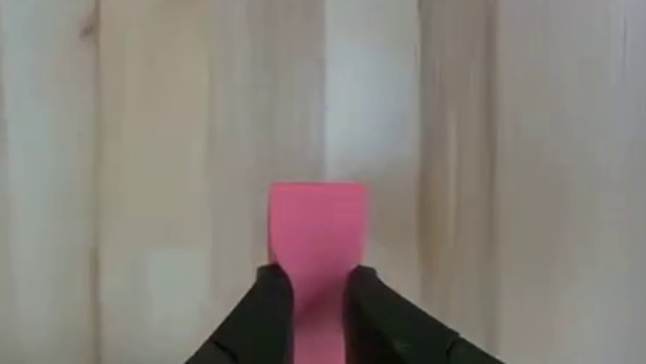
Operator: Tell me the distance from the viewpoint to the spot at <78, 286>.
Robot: ~0.217 m
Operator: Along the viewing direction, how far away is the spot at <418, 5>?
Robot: ~0.183 m
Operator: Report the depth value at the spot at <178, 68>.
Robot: ~0.201 m
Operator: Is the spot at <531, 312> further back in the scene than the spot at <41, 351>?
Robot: No
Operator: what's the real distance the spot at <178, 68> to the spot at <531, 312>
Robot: ~0.149 m
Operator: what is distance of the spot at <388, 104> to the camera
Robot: ~0.188 m
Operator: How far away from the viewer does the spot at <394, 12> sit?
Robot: ~0.185 m
